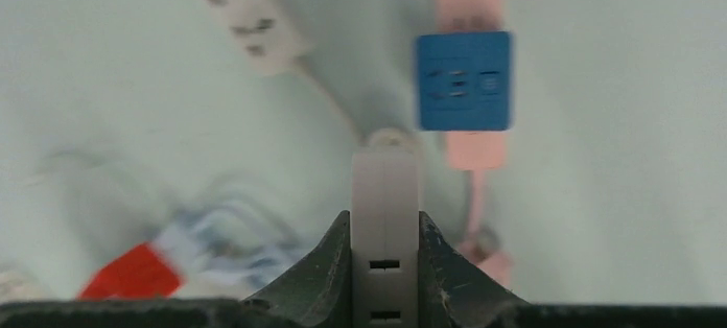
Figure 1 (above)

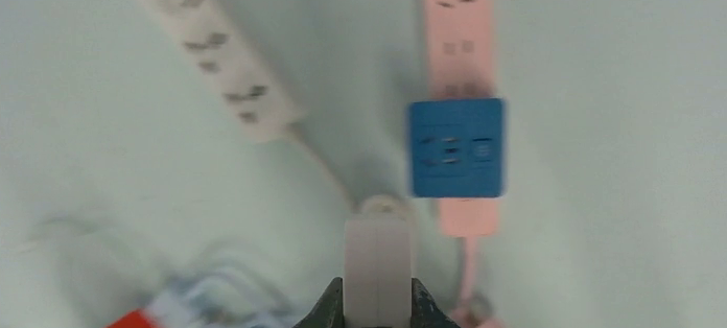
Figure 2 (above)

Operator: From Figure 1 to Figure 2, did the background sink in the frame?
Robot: Yes
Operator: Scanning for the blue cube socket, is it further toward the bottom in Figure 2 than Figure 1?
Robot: Yes
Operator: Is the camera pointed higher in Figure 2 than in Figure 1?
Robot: Yes
